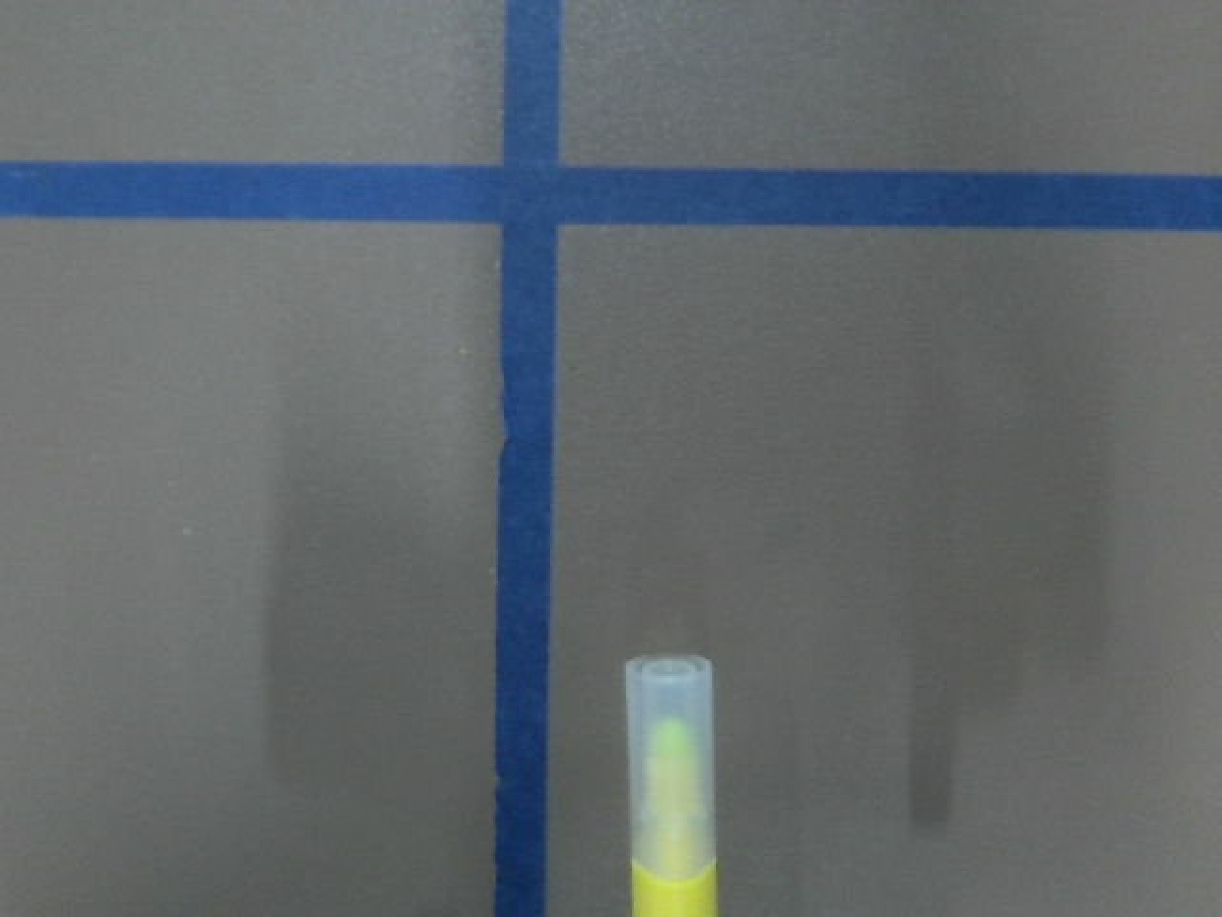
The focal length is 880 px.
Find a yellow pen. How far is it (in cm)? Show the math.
Position in the image: (669, 686)
Endpoints: (631, 787), (713, 785)
Size in the image = sqrt((713 - 631)**2 + (787 - 785)**2) = 82 px
Physical size ~ 1.5 cm
Depth = focal length * physical size / size in the image = 880 * 1.5 / 82 = 16.1 cm
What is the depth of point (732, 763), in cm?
17.0
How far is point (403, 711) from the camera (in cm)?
16.9
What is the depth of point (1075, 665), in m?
0.168
